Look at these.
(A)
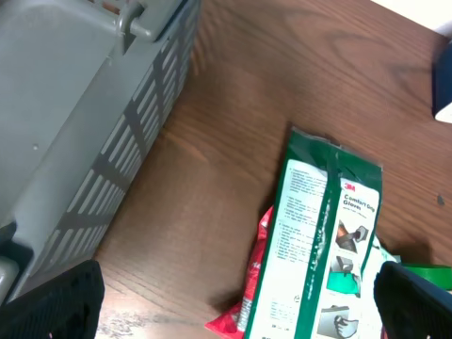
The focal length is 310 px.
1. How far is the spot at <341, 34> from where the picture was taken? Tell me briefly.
About 460 mm from the camera.
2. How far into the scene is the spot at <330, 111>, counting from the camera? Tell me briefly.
It's 432 mm away.
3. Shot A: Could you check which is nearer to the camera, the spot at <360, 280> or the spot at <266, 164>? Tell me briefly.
The spot at <360, 280> is in front.
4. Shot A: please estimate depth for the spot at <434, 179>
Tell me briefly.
433 mm, roughly.
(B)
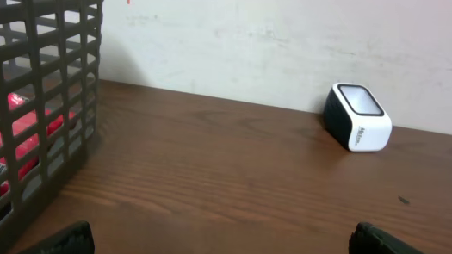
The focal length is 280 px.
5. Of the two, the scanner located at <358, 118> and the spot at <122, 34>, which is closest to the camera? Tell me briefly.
Going with the scanner located at <358, 118>.
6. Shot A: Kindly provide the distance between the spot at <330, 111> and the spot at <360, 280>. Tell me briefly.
About 228 mm apart.
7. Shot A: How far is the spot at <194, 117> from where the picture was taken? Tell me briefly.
Roughly 405 mm from the viewpoint.
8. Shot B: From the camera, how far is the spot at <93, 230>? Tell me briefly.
Close to 273 mm.
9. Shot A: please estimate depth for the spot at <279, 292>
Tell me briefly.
About 324 mm from the camera.
